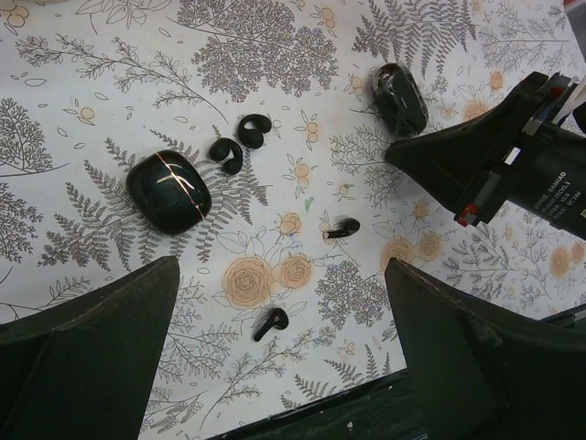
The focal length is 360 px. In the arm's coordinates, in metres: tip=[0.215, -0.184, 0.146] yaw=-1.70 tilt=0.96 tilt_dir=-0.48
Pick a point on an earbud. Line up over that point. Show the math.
Earbud: at (251, 137)
Going straight down, the gripper lands at: (207, 246)
Error right in the image ≈ 0.028 m
Error up in the image ≈ 0.080 m
Image right, in the arm's axes = (cos(yaw), sin(yaw)) = (cos(-1.70), sin(-1.70)) = (-0.129, -0.992)
Image up, in the arm's axes = (-sin(yaw), cos(yaw)) = (0.992, -0.129)
Move = error right × image right + error up × image up = 0.028 × (-0.129, -0.992) + 0.080 × (0.992, -0.129) = (0.076, -0.038) m
New position = tip + move = (0.215, -0.184) + (0.076, -0.038) = (0.291, -0.222) m
Length of the move = √(0.076² + (-0.038)²) = 0.085 m
Lined up before the move (within 0.02 m)? 0.085 ≥ 0.02, so no
